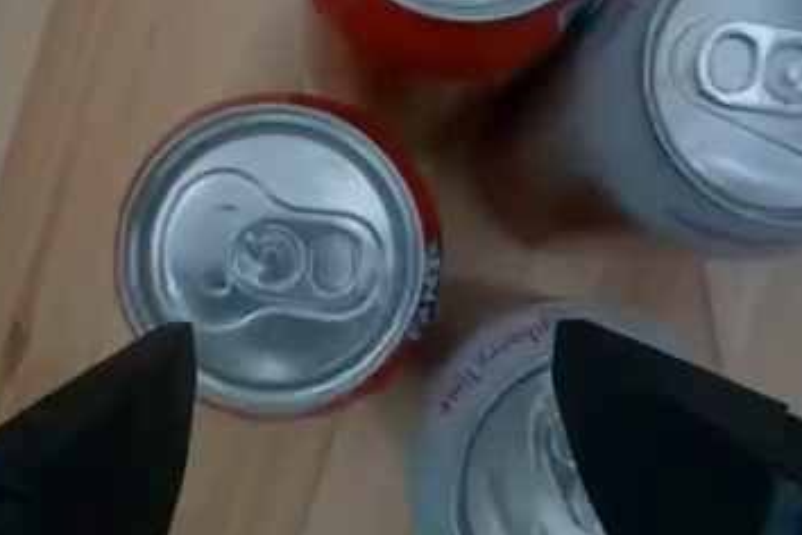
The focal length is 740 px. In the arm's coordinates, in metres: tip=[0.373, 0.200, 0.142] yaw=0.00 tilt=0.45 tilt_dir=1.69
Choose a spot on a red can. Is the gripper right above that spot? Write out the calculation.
Red can: at (282, 252)
Spot straight below the gripper: (364, 349)
Gap right in the image ≈ -0.014 m
Gap up in the image ≈ 0.017 m
Image right, in the arm's axes = (cos(yaw), sin(yaw)) = (cos(0.00), sin(0.00)) = (1.000, 0.000)
Image up, in the arm's axes = (-sin(yaw), cos(yaw)) = (0.000, 1.000)
Move = gap right × image right + gap up × image up = -0.014 × (1.000, 0.000) + 0.017 × (0.000, 1.000) = (-0.014, 0.017) m
New position = tip + move = (0.373, 0.200) + (-0.014, 0.017) = (0.359, 0.217) m
Distance to move = √((-0.014)² + 0.017²) = 0.022 m
Lined up (within 0.02 m)? 0.022 ≥ 0.02, so no
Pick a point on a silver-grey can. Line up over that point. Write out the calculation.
Silver-grey can: at (547, 472)
Spot straight below the gripper: (364, 349)
Gap right in the image ≈ 0.031 m
Gap up in the image ≈ -0.021 m
Image right, in the arm's axes = (cos(yaw), sin(yaw)) = (cos(0.00), sin(0.00)) = (1.000, 0.000)
Image up, in the arm's axes = (-sin(yaw), cos(yaw)) = (0.000, 1.000)
Move = gap right × image right + gap up × image up = 0.031 × (1.000, 0.000) + (-0.021) × (0.000, 1.000) = (0.031, -0.021) m
New position = tip + move = (0.373, 0.200) + (0.031, -0.021) = (0.404, 0.179) m
Distance to move = √(0.031² + (-0.021)²) = 0.037 m
Lined up to begin with (within 0.02 m)? 0.037 ≥ 0.02, so no
